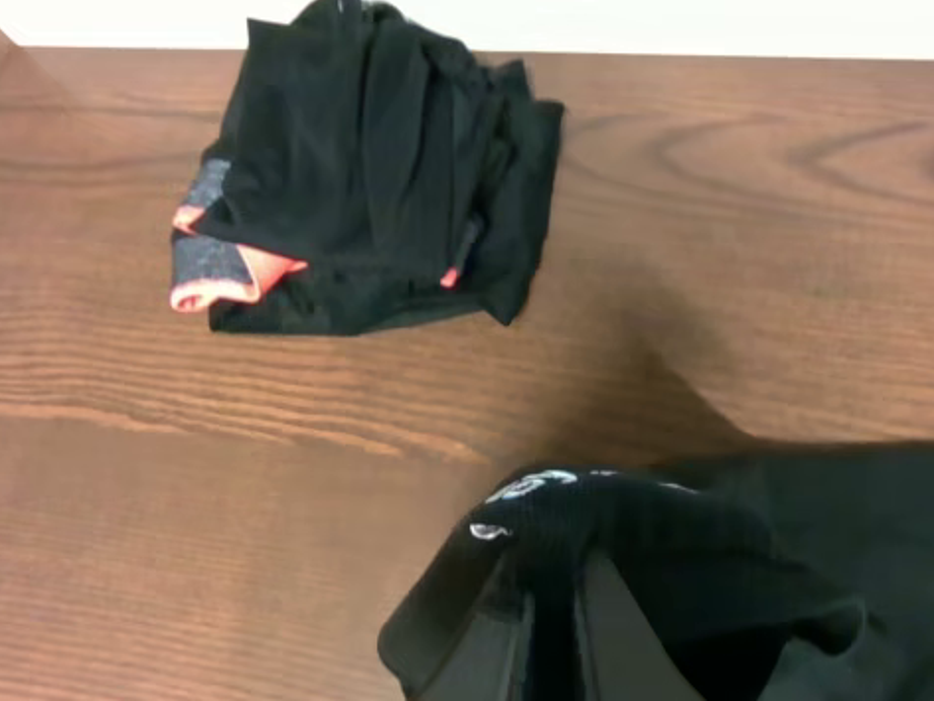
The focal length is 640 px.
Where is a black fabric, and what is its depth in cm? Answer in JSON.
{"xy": [388, 145], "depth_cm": 38.7}
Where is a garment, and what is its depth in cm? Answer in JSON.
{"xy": [875, 571], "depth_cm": 36.0}
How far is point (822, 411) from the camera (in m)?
0.411
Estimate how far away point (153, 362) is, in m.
0.468
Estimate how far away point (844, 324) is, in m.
0.431
